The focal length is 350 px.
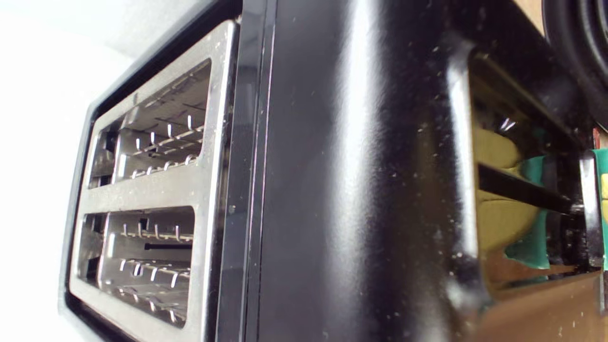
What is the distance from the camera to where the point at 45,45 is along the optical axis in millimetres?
482
